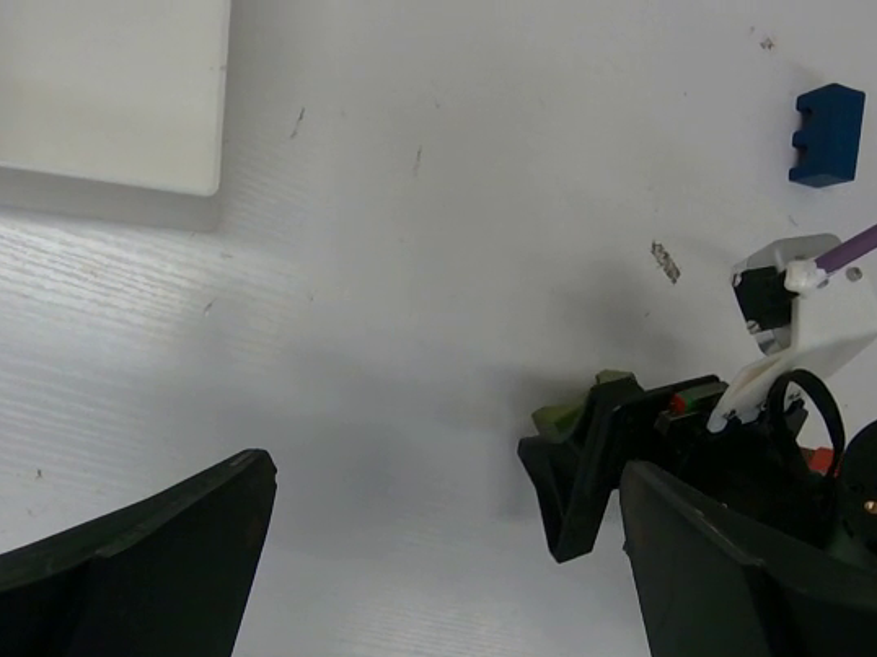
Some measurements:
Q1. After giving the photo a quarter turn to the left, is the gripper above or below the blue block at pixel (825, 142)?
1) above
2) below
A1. 2

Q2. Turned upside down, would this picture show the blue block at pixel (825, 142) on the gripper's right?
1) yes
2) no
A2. 2

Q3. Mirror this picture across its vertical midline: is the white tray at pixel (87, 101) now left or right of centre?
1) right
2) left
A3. 1

